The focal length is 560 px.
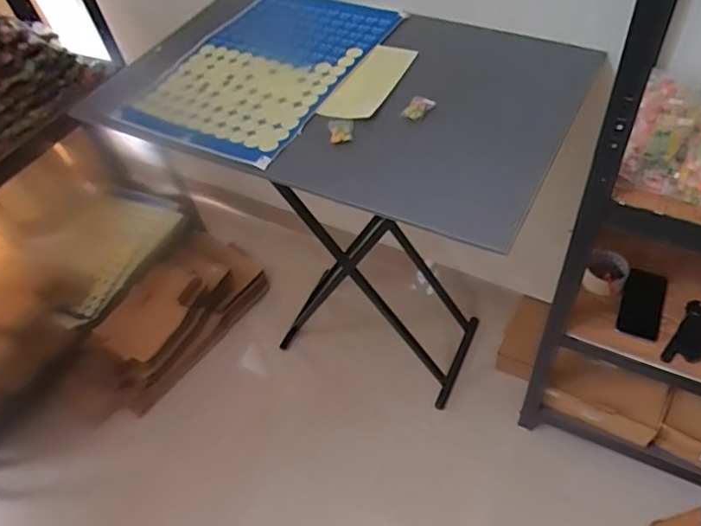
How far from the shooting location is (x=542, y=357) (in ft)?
3.669

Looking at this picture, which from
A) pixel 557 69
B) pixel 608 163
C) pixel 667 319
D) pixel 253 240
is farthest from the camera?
pixel 253 240

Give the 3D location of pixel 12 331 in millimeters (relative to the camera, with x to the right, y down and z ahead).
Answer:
(-831, 170, 1443)

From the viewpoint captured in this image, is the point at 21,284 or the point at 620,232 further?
the point at 21,284

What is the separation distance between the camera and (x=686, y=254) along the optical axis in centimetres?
96.6

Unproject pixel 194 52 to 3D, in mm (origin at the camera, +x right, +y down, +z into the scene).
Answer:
(-283, -384, 1043)

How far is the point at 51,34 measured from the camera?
133.7cm

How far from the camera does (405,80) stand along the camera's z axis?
0.900 meters

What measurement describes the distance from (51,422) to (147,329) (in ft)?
1.148

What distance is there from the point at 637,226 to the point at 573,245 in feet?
0.792

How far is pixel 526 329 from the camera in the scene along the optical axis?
1.401m

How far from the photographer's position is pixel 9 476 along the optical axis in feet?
5.271

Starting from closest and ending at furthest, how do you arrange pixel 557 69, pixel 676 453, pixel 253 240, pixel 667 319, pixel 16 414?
pixel 557 69 < pixel 667 319 < pixel 676 453 < pixel 16 414 < pixel 253 240

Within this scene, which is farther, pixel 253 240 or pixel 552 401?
pixel 253 240

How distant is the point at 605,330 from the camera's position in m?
0.997

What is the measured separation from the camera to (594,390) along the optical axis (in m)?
1.182

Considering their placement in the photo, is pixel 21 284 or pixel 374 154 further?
pixel 21 284

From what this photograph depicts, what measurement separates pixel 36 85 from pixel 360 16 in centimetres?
74.6

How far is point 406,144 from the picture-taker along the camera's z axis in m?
0.868

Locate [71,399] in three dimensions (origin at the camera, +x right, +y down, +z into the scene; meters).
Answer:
(-0.770, 0.377, 1.610)

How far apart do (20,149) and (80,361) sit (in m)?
0.583

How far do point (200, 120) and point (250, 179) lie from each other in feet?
3.230

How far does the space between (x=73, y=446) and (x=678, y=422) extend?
5.207 feet
